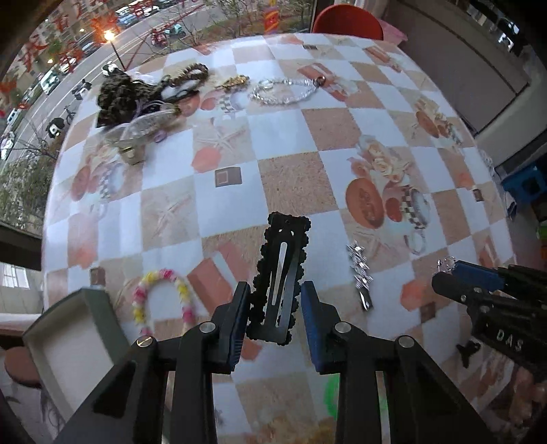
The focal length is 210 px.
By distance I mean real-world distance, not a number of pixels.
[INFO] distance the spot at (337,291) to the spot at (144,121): 27.7 cm
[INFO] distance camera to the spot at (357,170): 20.2 cm
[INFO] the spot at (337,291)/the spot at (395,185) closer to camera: the spot at (337,291)
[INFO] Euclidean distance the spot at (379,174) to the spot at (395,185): 2.2 cm
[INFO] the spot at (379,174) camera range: 20.2 cm
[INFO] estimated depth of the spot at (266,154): 20.2 cm
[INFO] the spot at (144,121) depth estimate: 18.8 cm
